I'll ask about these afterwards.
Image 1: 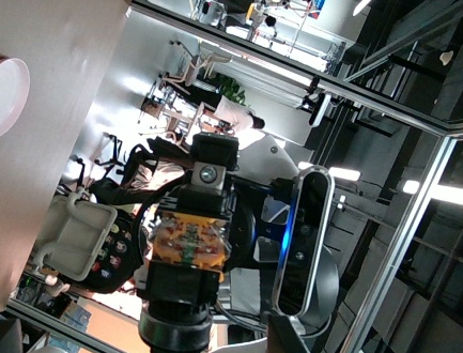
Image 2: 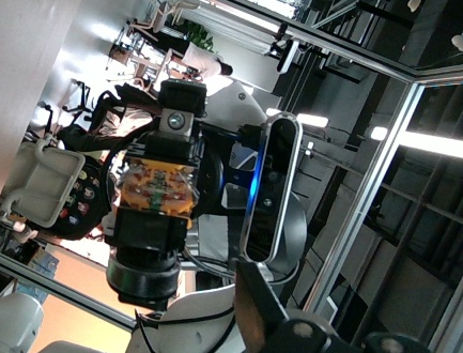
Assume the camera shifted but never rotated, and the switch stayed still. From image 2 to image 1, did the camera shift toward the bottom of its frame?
no
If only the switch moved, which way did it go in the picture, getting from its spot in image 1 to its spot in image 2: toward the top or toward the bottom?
toward the top
